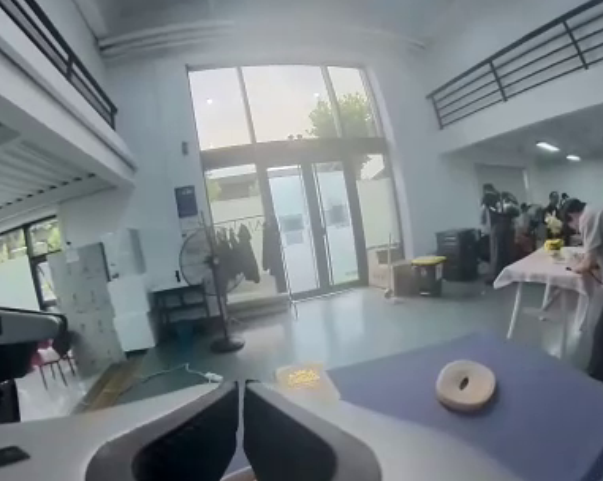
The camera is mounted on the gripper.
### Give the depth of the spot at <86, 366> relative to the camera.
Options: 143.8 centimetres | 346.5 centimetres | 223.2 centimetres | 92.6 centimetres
223.2 centimetres

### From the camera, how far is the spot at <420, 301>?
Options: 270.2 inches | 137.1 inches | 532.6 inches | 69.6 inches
137.1 inches

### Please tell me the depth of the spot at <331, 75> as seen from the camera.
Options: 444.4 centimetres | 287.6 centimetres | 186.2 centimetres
444.4 centimetres

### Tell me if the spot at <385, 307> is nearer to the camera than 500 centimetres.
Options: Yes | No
Yes

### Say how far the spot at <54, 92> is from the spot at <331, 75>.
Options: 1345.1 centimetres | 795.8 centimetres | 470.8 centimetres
470.8 centimetres

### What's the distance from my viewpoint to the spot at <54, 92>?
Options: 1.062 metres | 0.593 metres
1.062 metres

